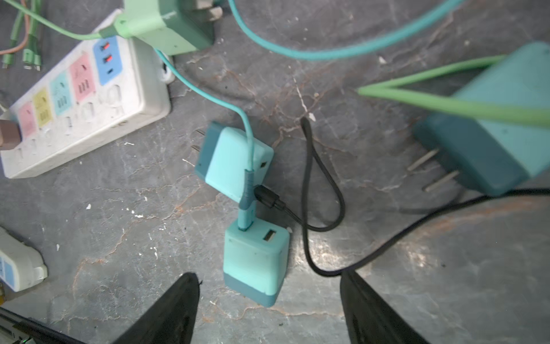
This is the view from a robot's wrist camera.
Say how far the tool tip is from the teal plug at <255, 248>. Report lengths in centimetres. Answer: ~2.5 centimetres
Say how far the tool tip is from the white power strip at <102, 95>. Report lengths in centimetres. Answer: ~19.8 centimetres
